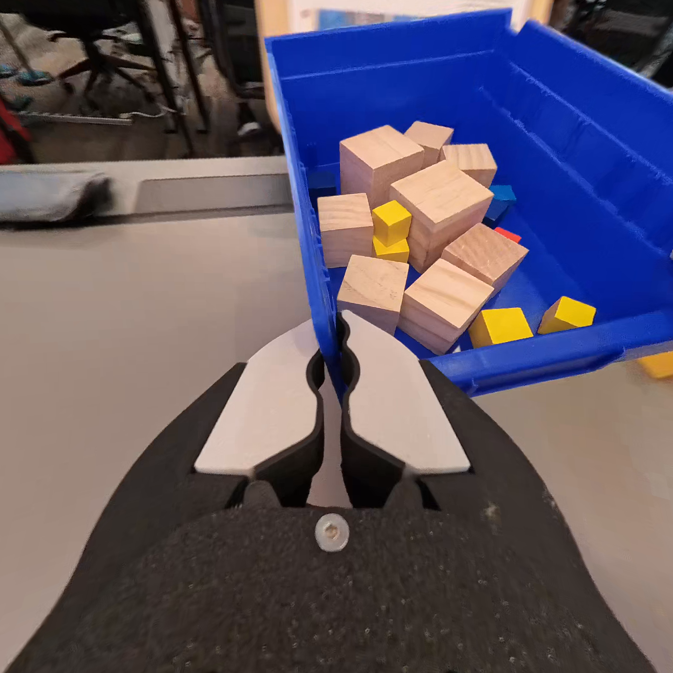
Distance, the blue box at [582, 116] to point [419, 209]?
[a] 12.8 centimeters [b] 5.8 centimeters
a
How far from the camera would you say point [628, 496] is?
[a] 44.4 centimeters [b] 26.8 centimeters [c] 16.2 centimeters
b
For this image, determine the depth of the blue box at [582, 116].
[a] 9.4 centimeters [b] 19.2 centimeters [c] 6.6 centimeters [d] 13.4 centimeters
b
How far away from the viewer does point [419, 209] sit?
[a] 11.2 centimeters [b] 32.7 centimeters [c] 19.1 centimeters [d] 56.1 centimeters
c
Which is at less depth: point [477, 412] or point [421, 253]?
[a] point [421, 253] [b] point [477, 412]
b
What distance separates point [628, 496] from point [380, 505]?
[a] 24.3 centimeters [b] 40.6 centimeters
a
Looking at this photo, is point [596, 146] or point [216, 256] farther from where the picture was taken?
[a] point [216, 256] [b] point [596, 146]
a
